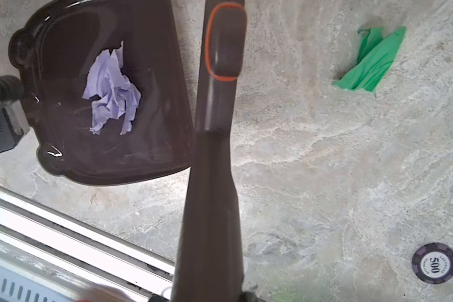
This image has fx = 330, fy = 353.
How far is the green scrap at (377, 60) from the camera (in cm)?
27.6
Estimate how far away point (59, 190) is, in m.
0.376
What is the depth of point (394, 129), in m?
0.310
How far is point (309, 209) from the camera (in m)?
0.335
